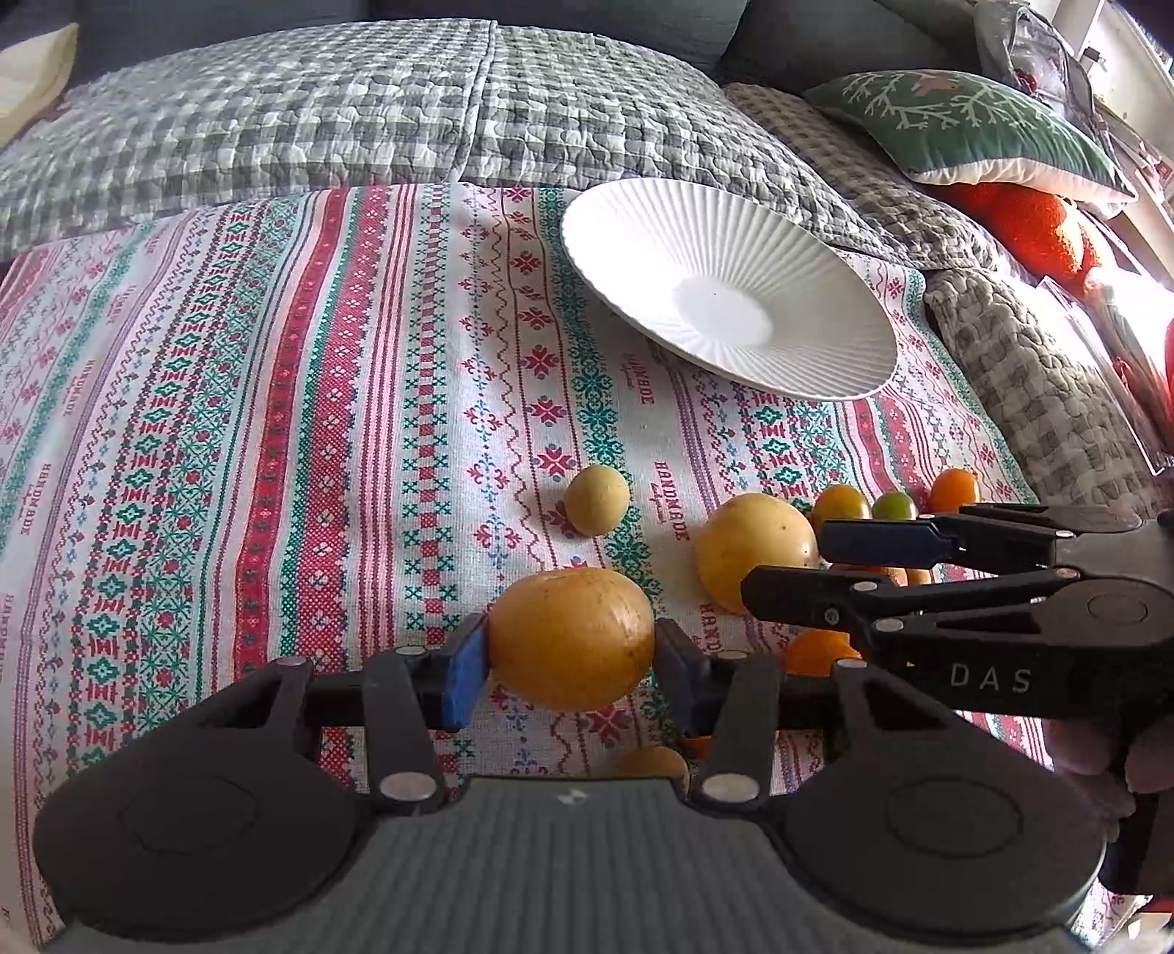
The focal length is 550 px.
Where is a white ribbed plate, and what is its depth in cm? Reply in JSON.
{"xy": [711, 273], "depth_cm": 33.2}
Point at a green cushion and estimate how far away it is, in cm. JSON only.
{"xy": [947, 127], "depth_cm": 38.0}
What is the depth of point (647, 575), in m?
0.216
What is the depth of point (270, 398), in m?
0.220
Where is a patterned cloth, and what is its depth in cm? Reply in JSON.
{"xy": [307, 425], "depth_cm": 21.4}
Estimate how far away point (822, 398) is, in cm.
23.1
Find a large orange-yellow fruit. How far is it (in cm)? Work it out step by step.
Pixel: (572, 641)
Edges: (570, 569), (570, 710)
Apparent size = 710 − 569 = 141 px
True size ≈ 3.9 cm
Distance from the camera = focal length × true size ÷ apparent size = 550 × 3.9 ÷ 141 = 15.2 cm
